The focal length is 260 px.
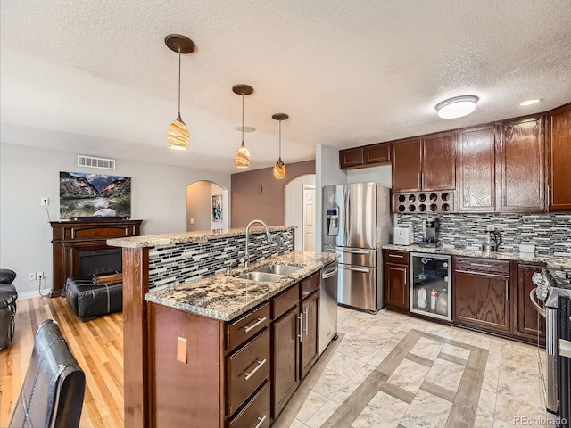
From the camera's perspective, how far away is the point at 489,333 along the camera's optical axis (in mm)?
2986

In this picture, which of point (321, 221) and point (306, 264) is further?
point (321, 221)

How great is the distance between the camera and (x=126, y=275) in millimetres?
1589

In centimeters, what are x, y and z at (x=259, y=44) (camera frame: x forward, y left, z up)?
(171, 17, 111)

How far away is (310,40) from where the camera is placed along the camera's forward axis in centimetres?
169

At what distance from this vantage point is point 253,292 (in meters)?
1.59

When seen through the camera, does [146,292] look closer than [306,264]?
Yes

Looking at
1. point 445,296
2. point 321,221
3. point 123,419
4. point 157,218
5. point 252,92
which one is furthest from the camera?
point 157,218

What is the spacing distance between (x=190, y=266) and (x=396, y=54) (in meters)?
2.07

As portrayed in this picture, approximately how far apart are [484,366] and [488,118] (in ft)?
8.62

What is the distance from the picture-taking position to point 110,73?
2061 millimetres

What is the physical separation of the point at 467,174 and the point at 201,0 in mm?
3402

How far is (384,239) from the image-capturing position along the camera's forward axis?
3.83 metres

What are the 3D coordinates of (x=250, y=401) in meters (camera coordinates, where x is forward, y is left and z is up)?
(1.45, 0.20, -1.04)

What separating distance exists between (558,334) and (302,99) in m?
2.60

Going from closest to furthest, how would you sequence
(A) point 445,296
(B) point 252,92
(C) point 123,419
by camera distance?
(C) point 123,419
(B) point 252,92
(A) point 445,296

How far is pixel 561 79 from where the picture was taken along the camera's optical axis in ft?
7.05

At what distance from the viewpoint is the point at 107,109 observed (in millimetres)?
2787

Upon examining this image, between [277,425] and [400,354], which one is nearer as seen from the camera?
[277,425]

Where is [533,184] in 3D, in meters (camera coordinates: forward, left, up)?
(2.89, -2.74, 0.33)

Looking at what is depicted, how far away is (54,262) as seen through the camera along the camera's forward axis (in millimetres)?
4410

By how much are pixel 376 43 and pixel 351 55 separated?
19cm

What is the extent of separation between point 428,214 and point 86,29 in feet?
13.6
